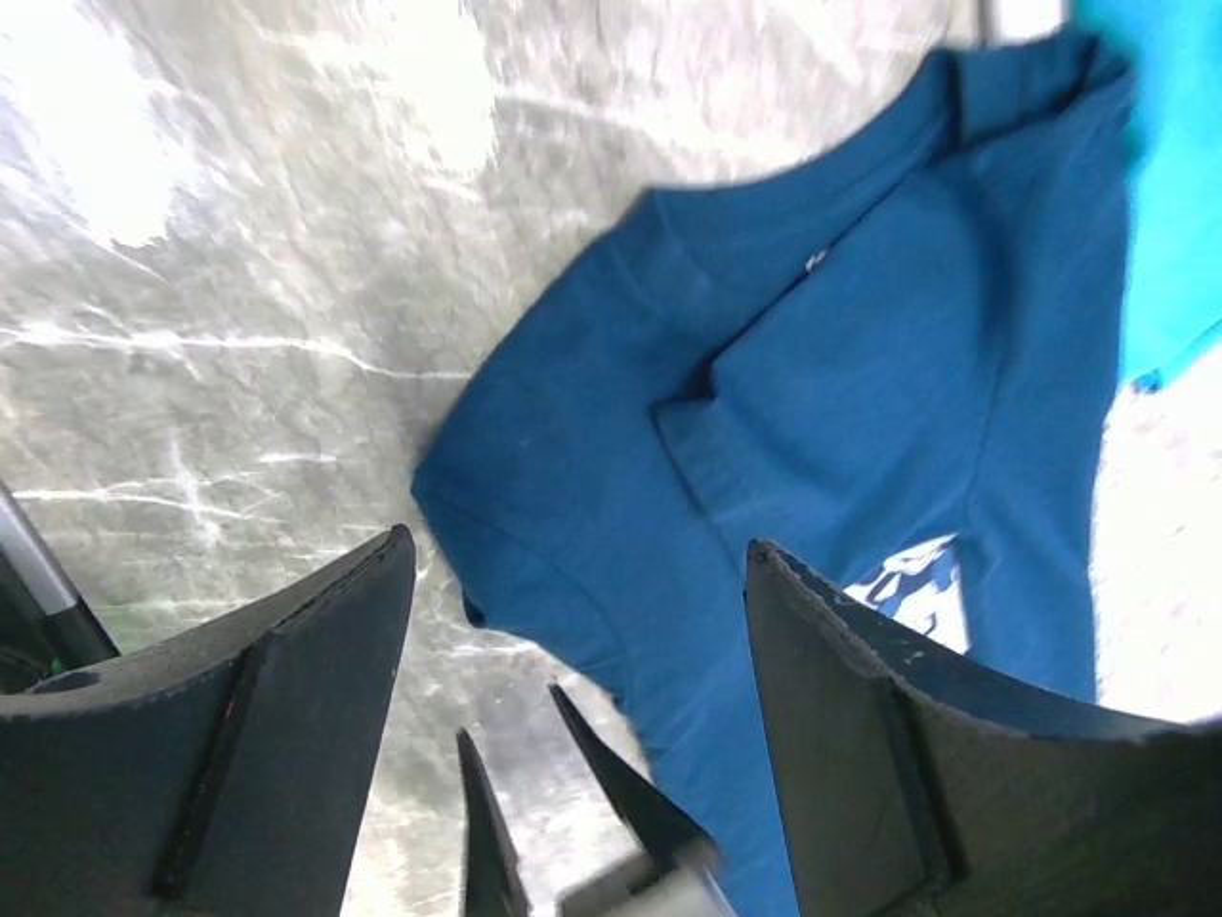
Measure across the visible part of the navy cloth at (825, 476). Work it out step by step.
Real size ≈ 30.4 cm
Edges: (569, 663), (1124, 260)
Size in the image = √((1124 - 569)² + (663 - 260)²) = 686 px
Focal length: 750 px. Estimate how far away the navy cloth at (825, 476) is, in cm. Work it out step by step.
Distance = focal length · real size / size in the image = 750 · 30.4 / 686 = 33.2 cm
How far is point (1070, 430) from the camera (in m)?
0.387
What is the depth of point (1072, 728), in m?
0.060
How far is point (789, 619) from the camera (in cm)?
11.6
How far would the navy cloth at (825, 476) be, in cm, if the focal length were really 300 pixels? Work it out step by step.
Distance = focal length · real size / size in the image = 300 · 30.4 / 686 = 13.3 cm
